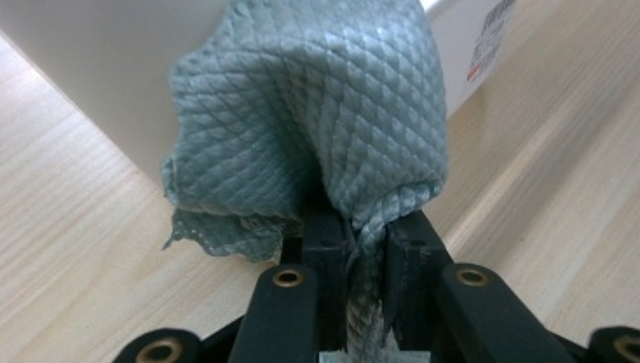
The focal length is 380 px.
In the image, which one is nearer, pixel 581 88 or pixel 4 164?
pixel 581 88

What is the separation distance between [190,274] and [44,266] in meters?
0.075

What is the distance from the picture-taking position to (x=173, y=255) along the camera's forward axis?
171 mm

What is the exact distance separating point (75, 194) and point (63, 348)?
0.260ft

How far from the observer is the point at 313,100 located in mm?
80

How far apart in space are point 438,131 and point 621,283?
11.1 cm

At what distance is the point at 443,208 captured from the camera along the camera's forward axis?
0.540ft

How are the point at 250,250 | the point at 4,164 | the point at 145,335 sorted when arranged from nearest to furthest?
the point at 145,335
the point at 250,250
the point at 4,164

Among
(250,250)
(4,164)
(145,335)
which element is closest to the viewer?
(145,335)

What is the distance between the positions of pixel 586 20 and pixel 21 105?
1.147 feet

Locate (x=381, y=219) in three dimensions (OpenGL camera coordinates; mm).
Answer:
(14, -9, -88)

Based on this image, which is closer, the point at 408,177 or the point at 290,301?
the point at 290,301

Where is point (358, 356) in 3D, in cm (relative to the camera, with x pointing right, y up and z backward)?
(1.0, -4.4, -9.3)

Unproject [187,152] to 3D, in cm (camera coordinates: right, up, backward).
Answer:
(-3.0, 0.6, -8.5)

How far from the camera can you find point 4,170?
0.712 ft

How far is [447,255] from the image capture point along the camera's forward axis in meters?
0.076

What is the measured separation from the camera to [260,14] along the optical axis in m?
0.080

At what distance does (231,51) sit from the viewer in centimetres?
7.8

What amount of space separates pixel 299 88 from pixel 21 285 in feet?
0.580

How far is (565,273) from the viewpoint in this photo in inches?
5.62

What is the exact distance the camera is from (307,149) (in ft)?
0.299

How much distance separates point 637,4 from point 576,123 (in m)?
0.102

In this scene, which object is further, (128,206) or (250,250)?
(128,206)
